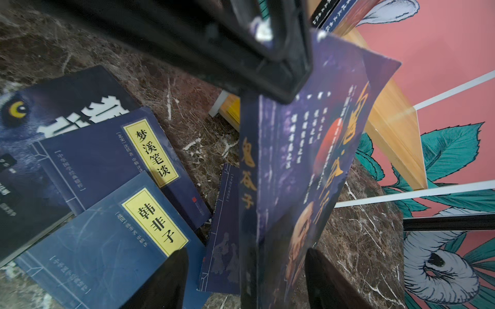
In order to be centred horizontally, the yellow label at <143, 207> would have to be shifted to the right.
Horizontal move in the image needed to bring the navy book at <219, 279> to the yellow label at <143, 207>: left.
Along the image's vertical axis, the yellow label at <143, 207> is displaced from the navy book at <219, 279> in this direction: up.
